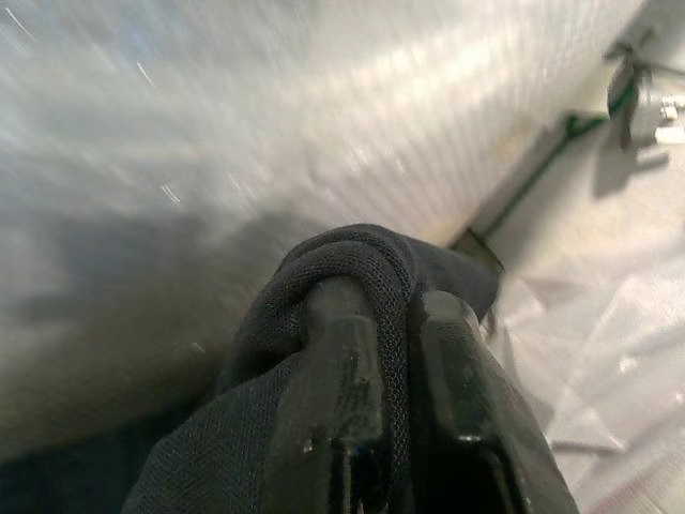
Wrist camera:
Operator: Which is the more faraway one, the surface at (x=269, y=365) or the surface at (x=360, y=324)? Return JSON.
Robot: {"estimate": "surface at (x=269, y=365)"}
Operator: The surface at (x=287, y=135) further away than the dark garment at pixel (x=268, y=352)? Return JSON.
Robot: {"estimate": true}
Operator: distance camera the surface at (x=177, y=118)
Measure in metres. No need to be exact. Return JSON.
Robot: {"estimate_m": 0.11}
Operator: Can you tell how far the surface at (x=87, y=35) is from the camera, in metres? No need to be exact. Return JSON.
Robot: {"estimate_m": 0.09}
